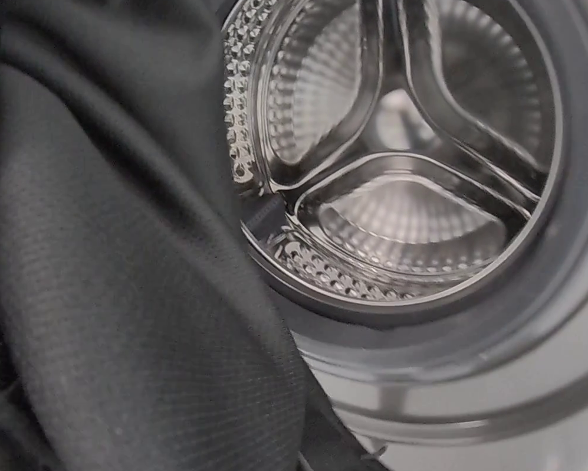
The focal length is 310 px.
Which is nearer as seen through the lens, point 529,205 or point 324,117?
point 529,205

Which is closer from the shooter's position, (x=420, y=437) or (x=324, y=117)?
(x=420, y=437)

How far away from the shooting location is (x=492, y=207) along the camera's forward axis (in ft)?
1.263

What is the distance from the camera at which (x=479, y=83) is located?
34.5 centimetres

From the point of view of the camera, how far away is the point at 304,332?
250mm

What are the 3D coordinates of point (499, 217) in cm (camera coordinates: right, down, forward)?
(28.0, -3.0, 38.5)

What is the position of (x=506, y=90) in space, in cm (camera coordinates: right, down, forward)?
(27.1, -18.8, 33.7)

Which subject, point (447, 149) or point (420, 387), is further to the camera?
point (447, 149)

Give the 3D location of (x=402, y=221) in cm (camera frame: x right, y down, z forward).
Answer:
(16.4, -2.4, 46.0)

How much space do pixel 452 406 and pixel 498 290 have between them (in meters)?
0.087

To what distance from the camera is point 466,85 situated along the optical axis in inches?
13.73

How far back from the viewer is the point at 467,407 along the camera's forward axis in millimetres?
180

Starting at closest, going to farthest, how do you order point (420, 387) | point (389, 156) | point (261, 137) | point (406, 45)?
point (420, 387) < point (406, 45) < point (389, 156) < point (261, 137)

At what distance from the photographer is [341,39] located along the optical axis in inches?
16.03

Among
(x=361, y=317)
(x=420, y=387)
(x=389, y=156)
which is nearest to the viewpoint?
(x=420, y=387)

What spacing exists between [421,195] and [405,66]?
0.573 feet

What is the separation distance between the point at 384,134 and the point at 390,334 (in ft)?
0.951

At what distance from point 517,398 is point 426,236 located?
1.020ft

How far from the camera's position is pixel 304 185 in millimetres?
525

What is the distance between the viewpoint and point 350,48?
15.86 inches

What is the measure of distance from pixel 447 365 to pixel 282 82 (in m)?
0.459

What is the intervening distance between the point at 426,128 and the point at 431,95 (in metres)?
0.043

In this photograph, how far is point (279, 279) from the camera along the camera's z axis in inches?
12.16
